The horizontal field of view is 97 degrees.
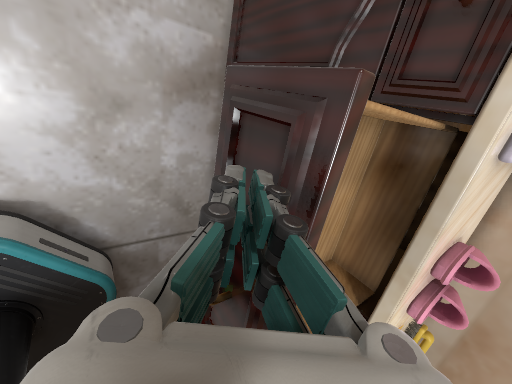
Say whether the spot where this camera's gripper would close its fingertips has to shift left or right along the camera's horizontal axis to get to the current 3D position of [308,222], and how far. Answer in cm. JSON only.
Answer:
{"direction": "right", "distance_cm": 4.8}

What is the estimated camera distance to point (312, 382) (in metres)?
0.04

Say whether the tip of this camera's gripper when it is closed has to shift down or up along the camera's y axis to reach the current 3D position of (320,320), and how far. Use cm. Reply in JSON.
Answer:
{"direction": "down", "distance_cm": 2.8}

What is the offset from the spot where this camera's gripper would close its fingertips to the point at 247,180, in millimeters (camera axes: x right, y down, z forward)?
(0, -24, 81)

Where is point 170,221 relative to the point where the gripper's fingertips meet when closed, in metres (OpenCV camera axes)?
(-0.361, 0.115, 0.827)

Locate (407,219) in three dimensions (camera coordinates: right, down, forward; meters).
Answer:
(0.294, 0.053, 0.437)

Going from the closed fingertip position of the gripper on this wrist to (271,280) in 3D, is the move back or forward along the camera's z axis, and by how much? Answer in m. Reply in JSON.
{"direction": "back", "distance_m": 0.045}

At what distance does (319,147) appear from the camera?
156 millimetres

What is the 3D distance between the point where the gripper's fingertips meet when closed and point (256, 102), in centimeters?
10.5

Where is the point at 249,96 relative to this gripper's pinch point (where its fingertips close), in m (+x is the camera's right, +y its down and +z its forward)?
(0.002, -0.100, 0.060)

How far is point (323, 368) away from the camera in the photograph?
0.04 m

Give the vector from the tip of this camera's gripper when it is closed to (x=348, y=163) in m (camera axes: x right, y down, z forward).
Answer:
(0.190, -0.068, 0.294)

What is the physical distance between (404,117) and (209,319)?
1.219ft

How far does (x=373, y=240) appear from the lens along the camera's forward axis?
494 mm

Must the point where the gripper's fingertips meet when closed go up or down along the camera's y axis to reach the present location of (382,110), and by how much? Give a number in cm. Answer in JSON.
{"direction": "up", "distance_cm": 8.9}

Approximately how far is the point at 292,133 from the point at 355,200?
414mm

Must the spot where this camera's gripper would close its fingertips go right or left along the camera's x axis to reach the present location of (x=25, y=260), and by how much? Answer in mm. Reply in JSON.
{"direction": "left", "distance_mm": 562}

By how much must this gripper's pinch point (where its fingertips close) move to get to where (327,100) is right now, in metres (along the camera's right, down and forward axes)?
(0.055, -0.072, 0.000)

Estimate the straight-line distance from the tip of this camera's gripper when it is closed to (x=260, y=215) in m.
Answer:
0.04
